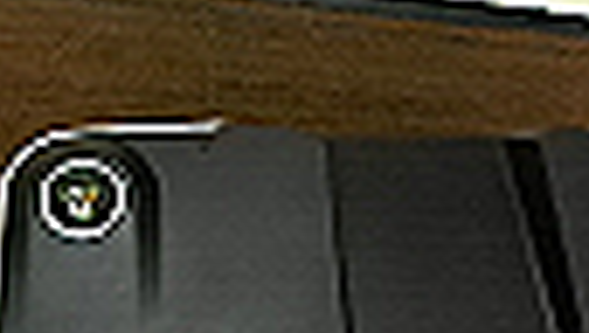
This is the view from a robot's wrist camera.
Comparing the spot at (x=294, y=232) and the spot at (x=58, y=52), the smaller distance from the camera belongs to the spot at (x=294, y=232).
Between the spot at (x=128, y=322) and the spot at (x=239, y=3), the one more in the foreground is the spot at (x=128, y=322).
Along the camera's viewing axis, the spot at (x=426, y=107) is 807 millimetres out.
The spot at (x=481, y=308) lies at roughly 498 millimetres from the camera.
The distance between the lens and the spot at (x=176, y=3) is 770 millimetres.
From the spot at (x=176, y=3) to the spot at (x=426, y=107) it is 334 millimetres.
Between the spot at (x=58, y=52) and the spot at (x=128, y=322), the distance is 429 millimetres.
